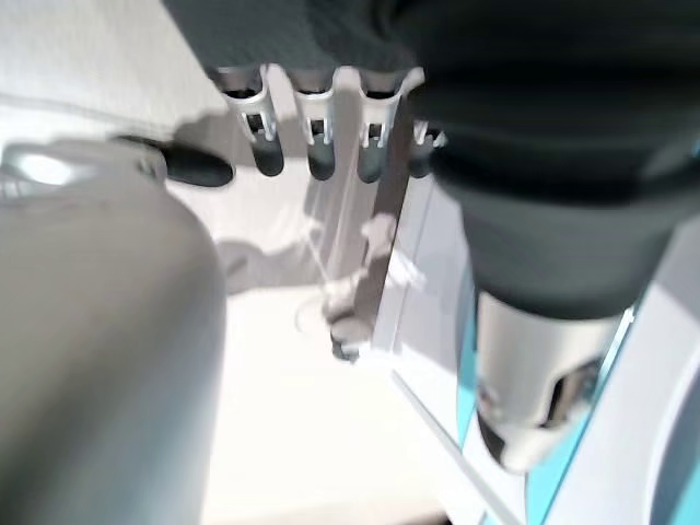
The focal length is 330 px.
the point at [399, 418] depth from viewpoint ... 90.0cm
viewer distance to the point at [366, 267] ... 73.5cm
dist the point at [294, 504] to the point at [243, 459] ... 21.4cm
